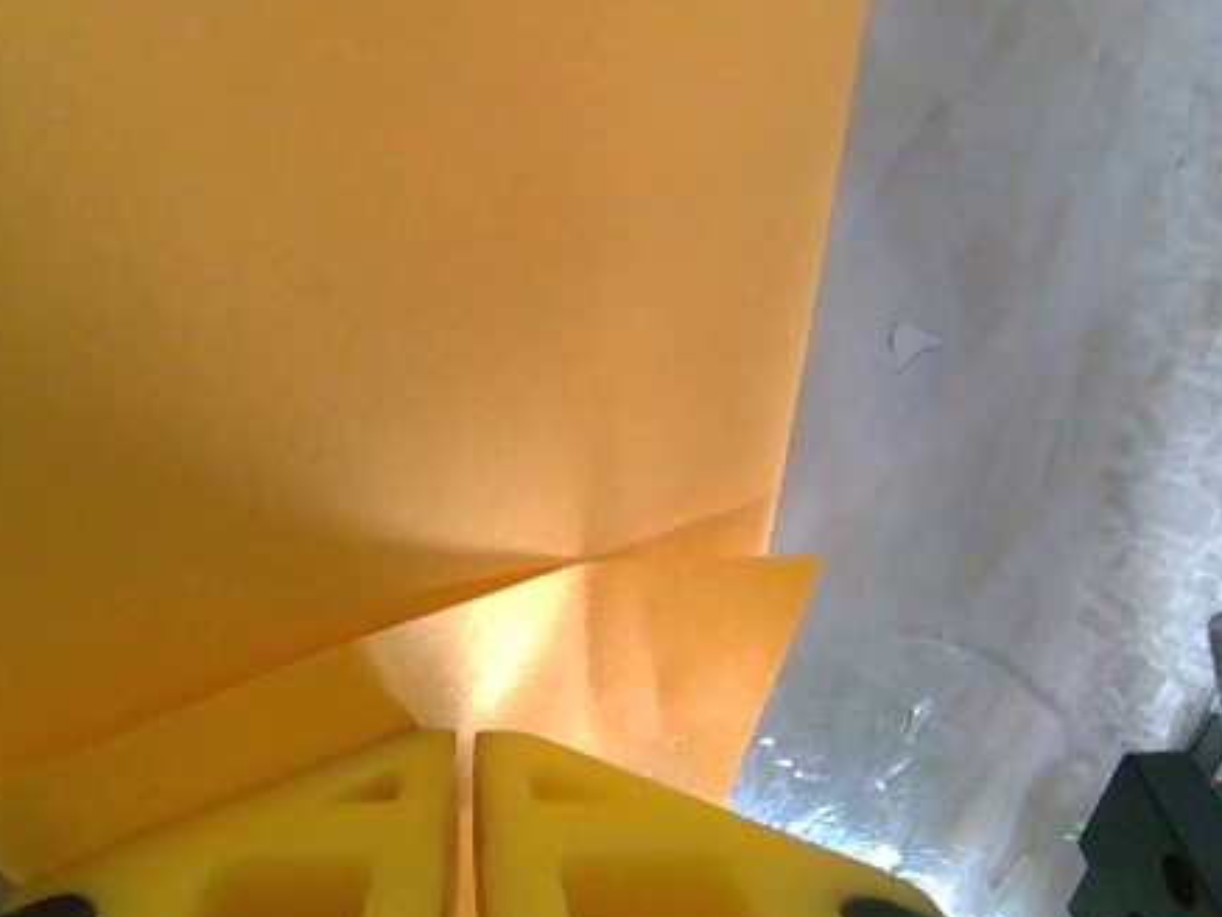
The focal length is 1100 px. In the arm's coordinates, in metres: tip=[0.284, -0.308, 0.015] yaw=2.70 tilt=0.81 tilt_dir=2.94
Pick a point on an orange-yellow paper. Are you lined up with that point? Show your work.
Orange-yellow paper: pixel (308, 116)
Spot straight below the gripper: (444, 773)
Gap right in the picture ≈ -0.013 m
Gap up in the picture ≈ 0.056 m
Picture right, in the arm's axes = (cos(yaw), sin(yaw)) = (cos(2.70), sin(2.70)) = (-0.904, 0.427)
Picture up, in the arm's axes = (-sin(yaw), cos(yaw)) = (-0.427, -0.904)
Move = gap right · picture right + gap up · picture up = -0.013 · (-0.904, 0.427) + 0.056 · (-0.427, -0.904) = (-0.012, -0.056) m
Goal = tip + move = (0.284, -0.308) + (-0.012, -0.056) = (0.272, -0.364) m
Length of the move = √((-0.012)² + (-0.056)²) = 0.057 m
Lined up (within 0.02 m)? 0.057 ≥ 0.02, so no
